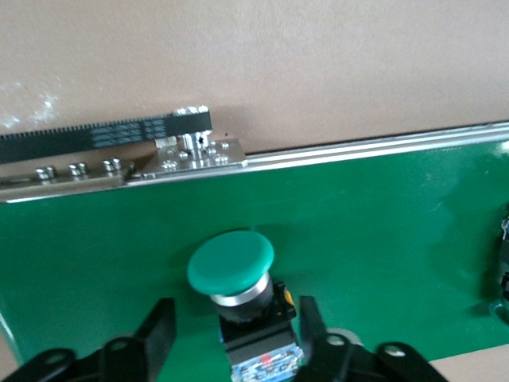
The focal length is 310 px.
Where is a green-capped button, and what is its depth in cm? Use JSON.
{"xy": [228, 264], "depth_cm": 14.0}
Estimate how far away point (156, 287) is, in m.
0.16
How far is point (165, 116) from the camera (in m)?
0.15
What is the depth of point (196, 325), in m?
0.17
